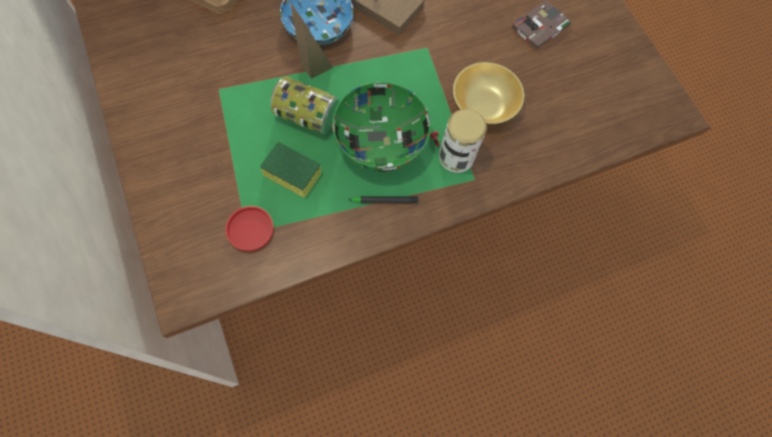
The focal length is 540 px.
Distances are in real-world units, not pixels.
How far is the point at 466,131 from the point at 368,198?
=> ~210 mm
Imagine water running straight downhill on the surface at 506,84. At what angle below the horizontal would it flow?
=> ~54 deg
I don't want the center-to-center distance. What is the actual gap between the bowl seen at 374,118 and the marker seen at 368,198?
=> ~45 mm
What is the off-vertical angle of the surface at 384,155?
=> ~90 deg
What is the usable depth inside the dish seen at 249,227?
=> ~10 mm
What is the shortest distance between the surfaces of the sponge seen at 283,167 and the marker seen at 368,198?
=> ~70 mm
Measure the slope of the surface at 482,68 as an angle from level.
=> ~63 deg
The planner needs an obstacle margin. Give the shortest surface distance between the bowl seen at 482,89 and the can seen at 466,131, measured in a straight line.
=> ~33 mm
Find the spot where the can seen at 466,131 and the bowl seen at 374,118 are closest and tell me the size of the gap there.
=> ~25 mm
